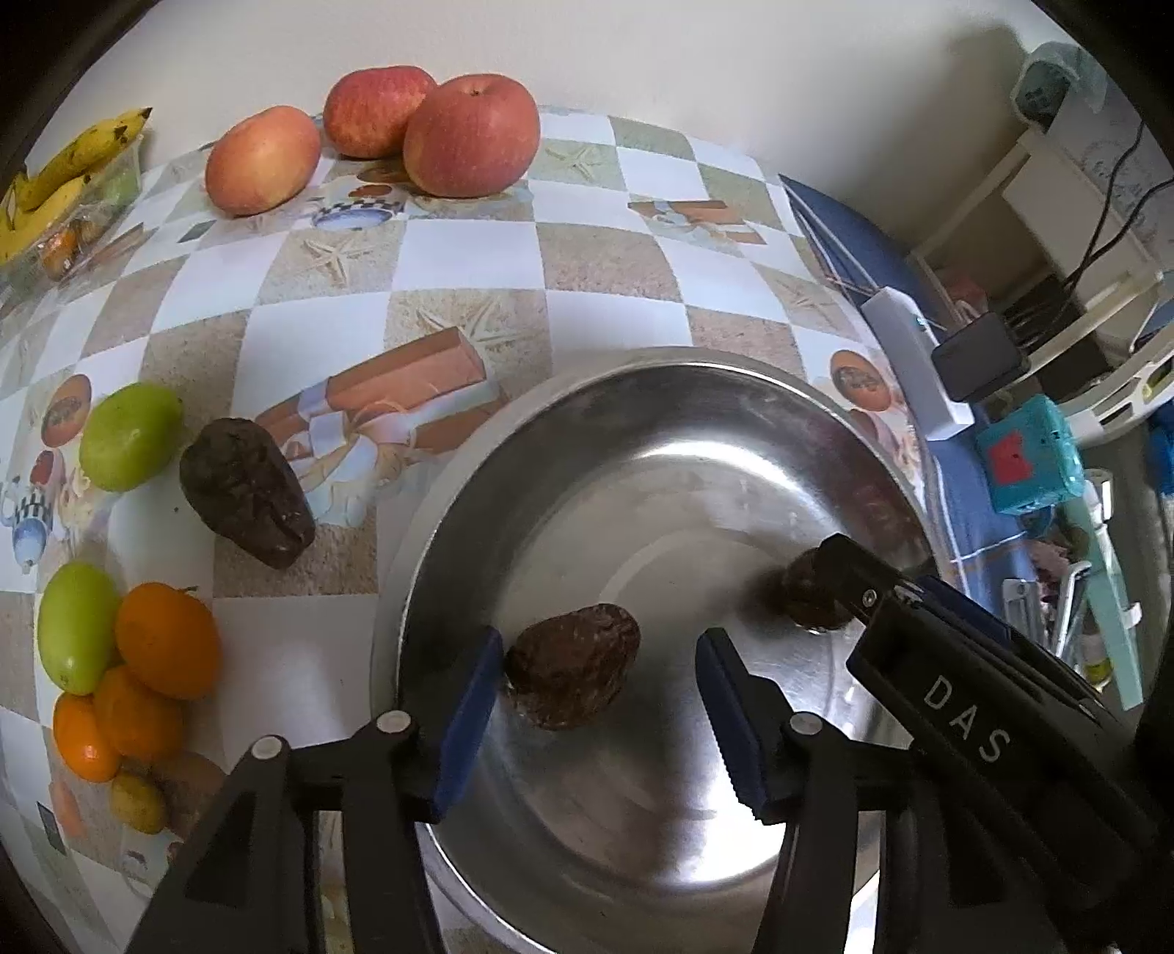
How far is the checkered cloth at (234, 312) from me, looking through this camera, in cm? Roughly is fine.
14
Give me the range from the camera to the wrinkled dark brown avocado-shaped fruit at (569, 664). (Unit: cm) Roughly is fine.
12
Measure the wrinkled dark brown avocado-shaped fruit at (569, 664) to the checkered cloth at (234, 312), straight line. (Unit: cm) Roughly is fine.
20
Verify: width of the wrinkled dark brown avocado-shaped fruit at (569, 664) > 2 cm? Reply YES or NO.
YES
